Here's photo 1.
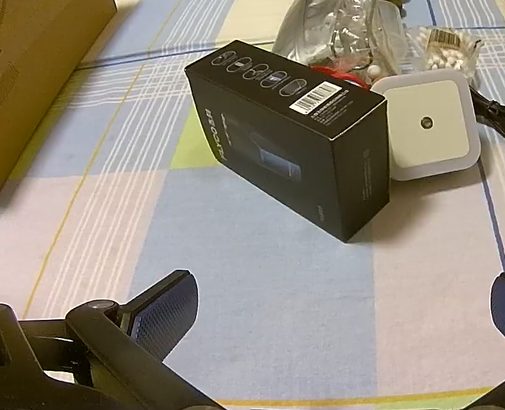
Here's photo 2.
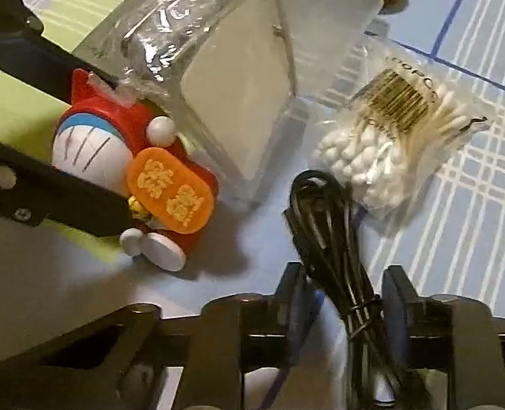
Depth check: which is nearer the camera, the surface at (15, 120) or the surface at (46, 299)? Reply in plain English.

The surface at (46, 299), I think.

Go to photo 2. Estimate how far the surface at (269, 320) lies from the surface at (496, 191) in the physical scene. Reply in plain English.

Close to 14.1 cm.

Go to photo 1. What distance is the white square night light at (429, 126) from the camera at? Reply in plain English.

28.2 cm.

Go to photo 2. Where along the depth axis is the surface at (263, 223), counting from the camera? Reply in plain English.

I'd say 19.2 cm.

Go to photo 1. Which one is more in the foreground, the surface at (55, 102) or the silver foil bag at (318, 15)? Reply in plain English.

The silver foil bag at (318, 15), it seems.

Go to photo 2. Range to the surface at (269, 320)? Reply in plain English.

About 10.2 cm.

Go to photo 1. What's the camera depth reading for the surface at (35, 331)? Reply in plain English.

Approximately 8.6 cm.

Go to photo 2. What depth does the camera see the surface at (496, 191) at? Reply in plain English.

The depth is 19.5 cm.

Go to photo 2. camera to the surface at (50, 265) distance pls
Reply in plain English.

Around 18.4 cm.

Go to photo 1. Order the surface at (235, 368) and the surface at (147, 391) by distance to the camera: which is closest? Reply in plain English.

Pretty sure it's the surface at (147, 391).

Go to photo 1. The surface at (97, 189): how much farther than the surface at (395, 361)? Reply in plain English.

By about 14.0 cm.

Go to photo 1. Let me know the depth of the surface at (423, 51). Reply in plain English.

It's roughly 39.3 cm from the lens.

